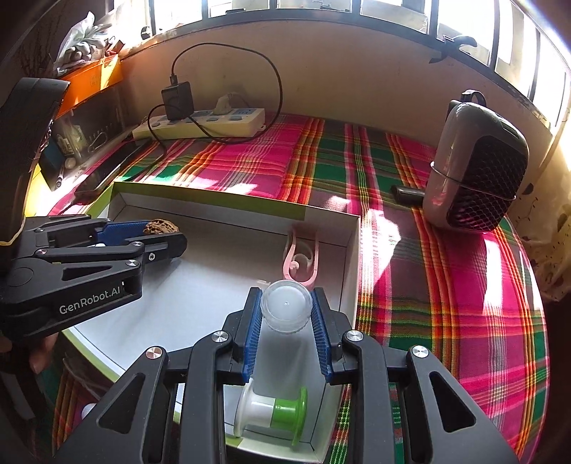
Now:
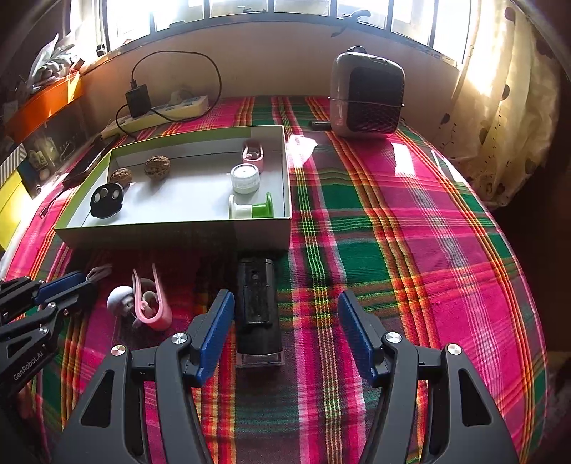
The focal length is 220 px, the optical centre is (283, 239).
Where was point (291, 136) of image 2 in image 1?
[367, 212]
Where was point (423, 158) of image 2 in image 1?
[511, 270]
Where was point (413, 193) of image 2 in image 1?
[492, 347]
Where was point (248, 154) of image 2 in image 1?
[294, 262]
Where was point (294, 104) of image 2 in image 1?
[373, 143]
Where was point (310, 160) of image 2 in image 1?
[386, 275]
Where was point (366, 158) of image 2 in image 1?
[456, 275]
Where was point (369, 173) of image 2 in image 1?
[455, 311]
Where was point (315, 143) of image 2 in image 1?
[397, 234]
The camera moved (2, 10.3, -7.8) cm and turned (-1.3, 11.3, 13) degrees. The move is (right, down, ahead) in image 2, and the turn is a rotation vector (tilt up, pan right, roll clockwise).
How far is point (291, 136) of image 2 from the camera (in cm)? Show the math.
Same point in image 1: (367, 212)
Lens distortion: too large to triangulate
Estimated depth ~ 28.5 cm
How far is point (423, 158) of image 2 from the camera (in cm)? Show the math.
Same point in image 1: (511, 270)
Lens distortion: too large to triangulate
Estimated depth ~ 28.0 cm
